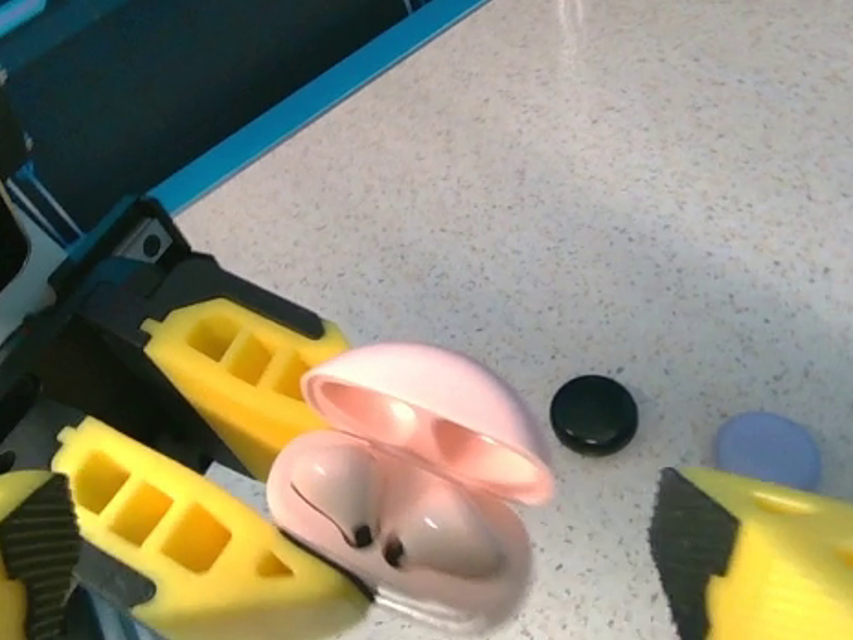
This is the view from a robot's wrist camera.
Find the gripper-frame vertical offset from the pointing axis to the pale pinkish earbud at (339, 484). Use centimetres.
Down 2.1 cm

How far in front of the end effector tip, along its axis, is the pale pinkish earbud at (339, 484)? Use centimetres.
About 2.5 cm

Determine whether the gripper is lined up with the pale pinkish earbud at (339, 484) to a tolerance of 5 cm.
Yes

